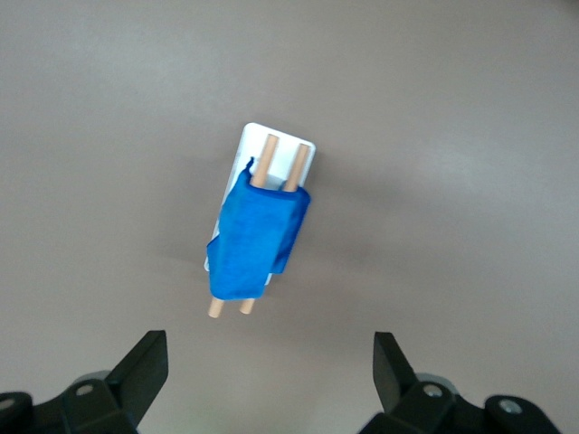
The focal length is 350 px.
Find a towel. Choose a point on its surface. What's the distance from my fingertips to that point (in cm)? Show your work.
Where the fingertips would meet: pixel (270, 353), depth ~ 16.4 cm
Towel: pixel (260, 221), depth ~ 42.1 cm
Forward = object depth - fingertip depth = 42.1 - 16.4 = 25.7 cm
Right of the fingertips ~ -2.8 cm
Down from the fingertips ~ -6.2 cm
Total distance = sqrt(forward**2 + right**2 + down**2) = sqrt(25.7**2 + (-2.8)**2 + (-6.2)**2) = 26.6 cm
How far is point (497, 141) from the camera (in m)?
0.56
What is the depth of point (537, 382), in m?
0.70
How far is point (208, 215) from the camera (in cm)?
54.5
